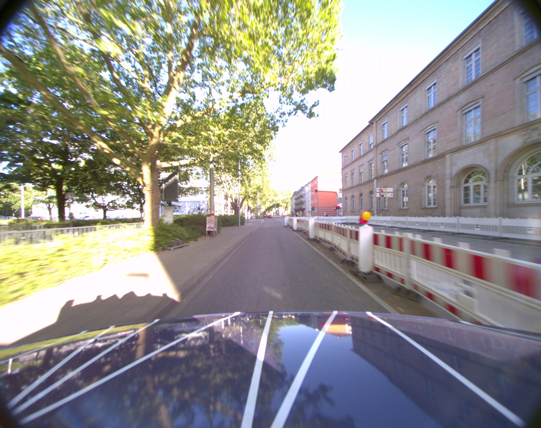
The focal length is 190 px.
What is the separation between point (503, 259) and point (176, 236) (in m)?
12.3

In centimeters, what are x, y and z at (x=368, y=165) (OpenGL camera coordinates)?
(1383, 722, -2696)

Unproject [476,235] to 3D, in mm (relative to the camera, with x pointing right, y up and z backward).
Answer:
(11546, -1102, -10710)

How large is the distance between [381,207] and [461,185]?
9786 millimetres

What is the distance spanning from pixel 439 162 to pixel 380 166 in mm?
8640

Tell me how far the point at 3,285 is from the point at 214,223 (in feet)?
28.0

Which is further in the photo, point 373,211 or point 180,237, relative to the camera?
point 373,211

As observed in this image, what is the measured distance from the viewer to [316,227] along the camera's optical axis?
384 inches

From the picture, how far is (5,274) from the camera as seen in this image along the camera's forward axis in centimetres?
325

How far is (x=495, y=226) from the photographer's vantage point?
975 cm

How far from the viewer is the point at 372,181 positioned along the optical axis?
26.0 m

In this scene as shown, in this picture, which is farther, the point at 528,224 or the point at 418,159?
the point at 418,159

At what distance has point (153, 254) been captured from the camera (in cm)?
689

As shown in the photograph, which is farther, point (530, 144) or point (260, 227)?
point (260, 227)

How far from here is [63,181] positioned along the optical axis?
14.2m

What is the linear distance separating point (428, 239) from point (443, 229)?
2.40m

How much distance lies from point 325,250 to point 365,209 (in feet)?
76.2

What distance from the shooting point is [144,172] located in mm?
7043

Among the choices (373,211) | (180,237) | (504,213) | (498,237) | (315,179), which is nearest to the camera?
(180,237)

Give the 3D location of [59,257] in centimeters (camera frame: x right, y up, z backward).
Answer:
(-448, -87, -402)

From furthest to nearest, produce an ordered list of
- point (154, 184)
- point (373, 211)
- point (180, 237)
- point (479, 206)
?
point (373, 211), point (479, 206), point (180, 237), point (154, 184)

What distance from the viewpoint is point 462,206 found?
45.9 feet

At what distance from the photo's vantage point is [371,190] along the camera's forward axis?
26485 millimetres
